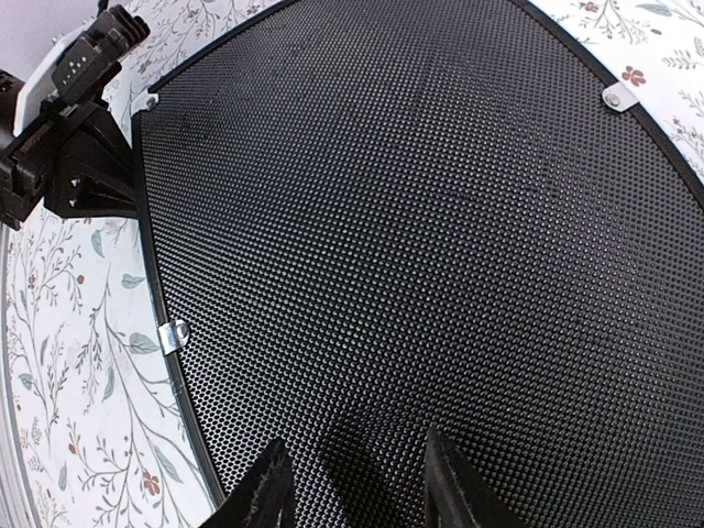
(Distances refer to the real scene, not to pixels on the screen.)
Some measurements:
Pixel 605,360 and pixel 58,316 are 35.0 cm apart.
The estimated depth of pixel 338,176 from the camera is 12.5 cm.
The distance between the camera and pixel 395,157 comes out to 12.2 cm.
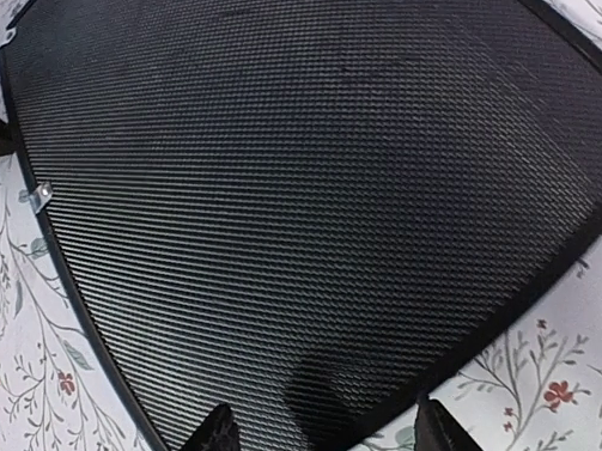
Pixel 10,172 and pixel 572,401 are 37.9 cm apart.
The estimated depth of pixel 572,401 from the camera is 13.6 cm.
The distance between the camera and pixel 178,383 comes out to 11.5 cm.
